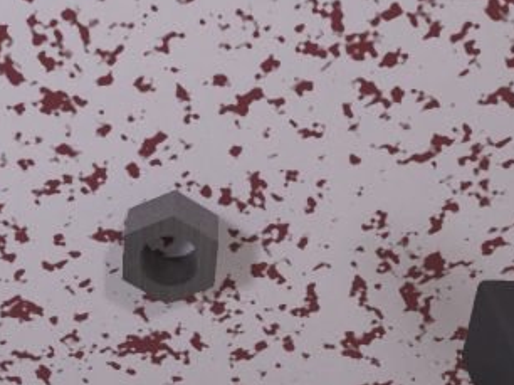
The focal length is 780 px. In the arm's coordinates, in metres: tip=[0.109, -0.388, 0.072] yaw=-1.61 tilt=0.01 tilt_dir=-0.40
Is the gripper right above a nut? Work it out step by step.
Nut: at (163, 268)
Where the gripper would land: (205, 54)
Error right in the image ≈ -0.013 m
Error up in the image ≈ -0.080 m
Image right, in the arm's axes = (cos(yaw), sin(yaw)) = (cos(-1.61), sin(-1.61)) = (-0.039, -0.999)
Image up, in the arm's axes = (-sin(yaw), cos(yaw)) = (0.999, -0.039)
Move = error right · image right + error up · image up = -0.013 · (-0.039, -0.999) + (-0.080) · (0.999, -0.039) = (-0.079, 0.016) m
Goal = tip + move = (0.109, -0.388) + (-0.079, 0.016) = (0.030, -0.372) m
Distance to move = √((-0.079)² + 0.016²) = 0.081 m
Lined up (within 0.02 m)? 0.081 ≥ 0.02, so no
